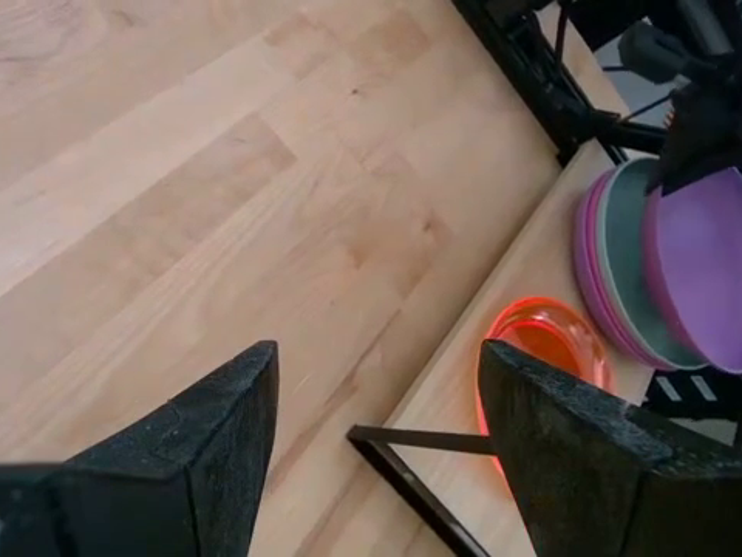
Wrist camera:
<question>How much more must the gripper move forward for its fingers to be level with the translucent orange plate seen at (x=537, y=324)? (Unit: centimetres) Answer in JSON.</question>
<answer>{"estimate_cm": 27.1}</answer>
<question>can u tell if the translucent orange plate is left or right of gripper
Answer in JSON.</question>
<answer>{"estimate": "right"}</answer>
